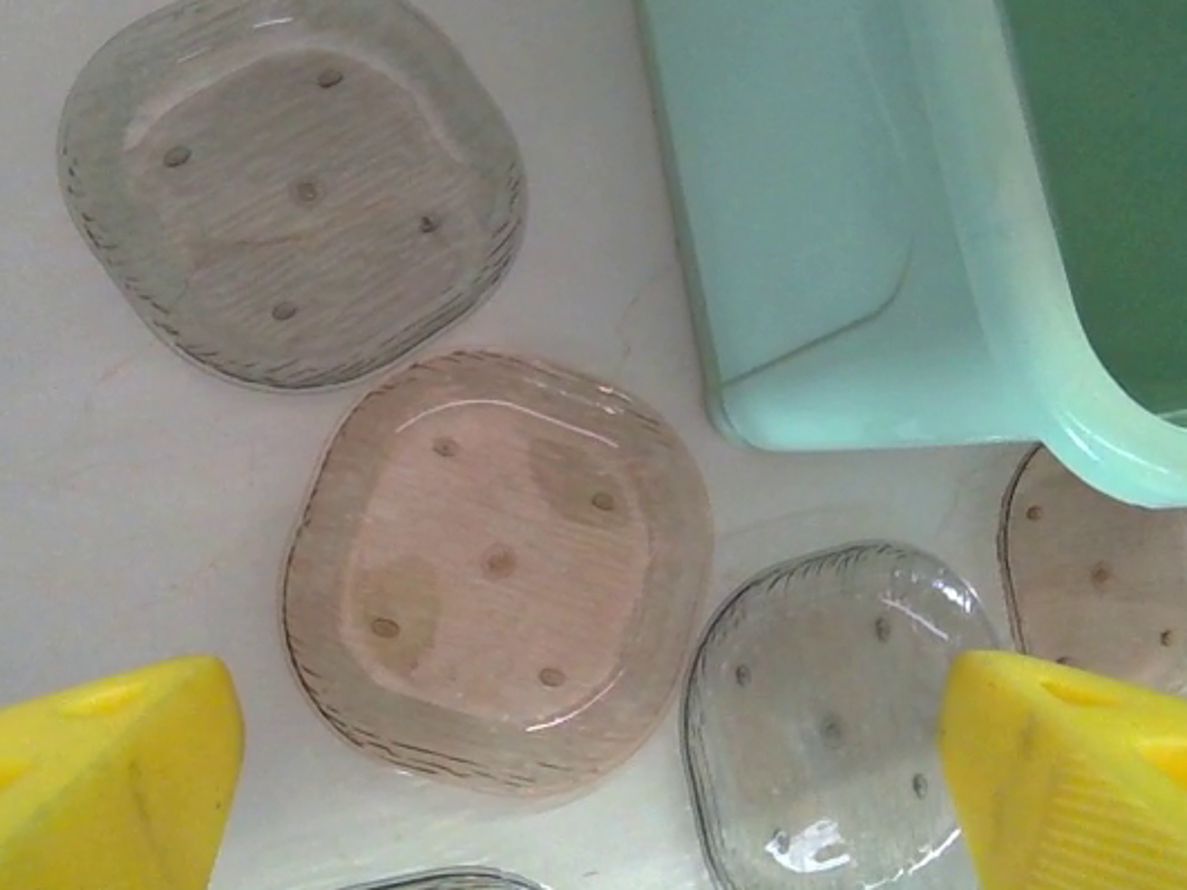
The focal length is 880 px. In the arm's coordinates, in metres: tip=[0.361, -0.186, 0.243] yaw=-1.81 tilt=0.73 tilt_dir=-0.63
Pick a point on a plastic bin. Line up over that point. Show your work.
Plastic bin: at (971, 77)
Where the gripper would land: (380, 610)
Error right in the picture ≈ 0.091 m
Error up in the picture ≈ 0.107 m
Picture right, in the arm's axes = (cos(yaw), sin(yaw)) = (cos(-1.81), sin(-1.81)) = (-0.237, -0.972)
Picture up, in the arm's axes = (-sin(yaw), cos(yaw)) = (0.972, -0.237)
Move = error right * picture right + error up * picture up = 0.091 * (-0.237, -0.972) + 0.107 * (0.972, -0.237) = (0.082, -0.114) m
Goal = tip + move = (0.361, -0.186) + (0.082, -0.114) = (0.443, -0.300) m
Length of the move = sqrt(0.082^2 + (-0.114)^2) = 0.140 m
Lined up before the move (within 0.02 m)? 0.140 >= 0.02, so no
